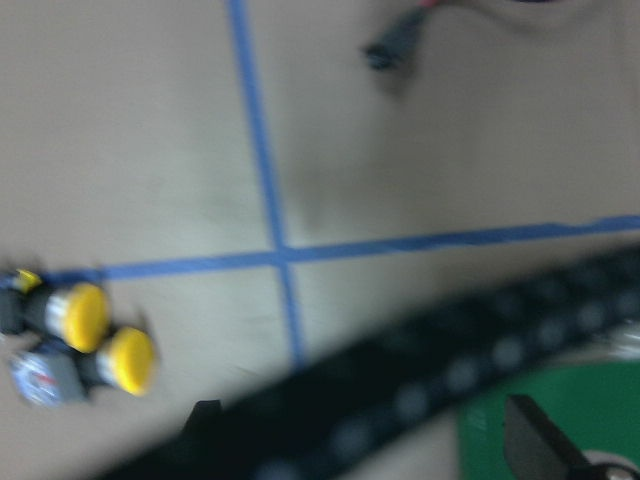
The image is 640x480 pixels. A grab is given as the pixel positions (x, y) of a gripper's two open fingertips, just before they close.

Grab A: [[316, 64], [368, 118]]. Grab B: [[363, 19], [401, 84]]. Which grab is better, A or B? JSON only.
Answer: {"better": "B", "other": "misses"}

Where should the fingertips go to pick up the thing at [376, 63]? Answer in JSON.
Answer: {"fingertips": [[362, 24], [404, 77]]}

